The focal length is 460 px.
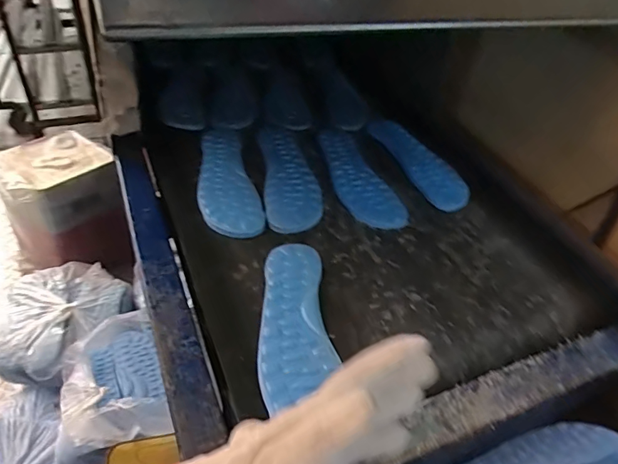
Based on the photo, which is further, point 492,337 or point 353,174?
point 353,174

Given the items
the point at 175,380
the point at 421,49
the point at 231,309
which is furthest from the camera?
the point at 421,49

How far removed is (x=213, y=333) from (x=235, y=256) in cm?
11.0

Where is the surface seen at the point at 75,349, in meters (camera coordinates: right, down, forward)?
(-0.434, 0.218, 0.862)

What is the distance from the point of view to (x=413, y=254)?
61.1 centimetres

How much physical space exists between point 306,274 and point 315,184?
0.614ft

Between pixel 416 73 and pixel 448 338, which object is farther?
pixel 416 73

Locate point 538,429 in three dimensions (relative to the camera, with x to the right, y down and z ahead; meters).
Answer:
(0.265, 0.229, 0.536)

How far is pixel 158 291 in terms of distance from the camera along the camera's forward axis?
0.514 metres

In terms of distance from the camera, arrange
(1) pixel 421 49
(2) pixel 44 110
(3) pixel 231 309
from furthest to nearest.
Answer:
(2) pixel 44 110
(1) pixel 421 49
(3) pixel 231 309

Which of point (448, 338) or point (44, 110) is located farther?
point (44, 110)

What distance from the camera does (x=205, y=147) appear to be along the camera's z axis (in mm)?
725

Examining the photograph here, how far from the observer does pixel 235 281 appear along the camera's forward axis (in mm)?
549

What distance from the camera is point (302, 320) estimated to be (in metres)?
0.500

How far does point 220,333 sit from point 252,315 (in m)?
0.039

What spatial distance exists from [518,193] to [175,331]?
0.492 meters

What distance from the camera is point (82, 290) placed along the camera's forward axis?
109.8cm

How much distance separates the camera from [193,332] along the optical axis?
1.589 ft

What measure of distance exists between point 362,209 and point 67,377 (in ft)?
2.108

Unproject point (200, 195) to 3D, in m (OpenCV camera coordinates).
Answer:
(-0.149, -0.049, 0.635)

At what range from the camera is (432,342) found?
1.666ft

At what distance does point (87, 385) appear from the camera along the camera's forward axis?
81.4 centimetres

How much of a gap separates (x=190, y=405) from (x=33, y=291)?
832mm
